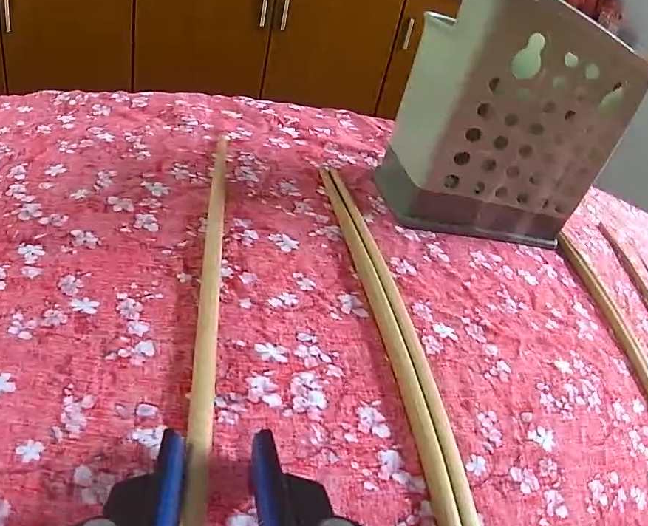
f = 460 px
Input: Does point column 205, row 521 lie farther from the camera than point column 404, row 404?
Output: no
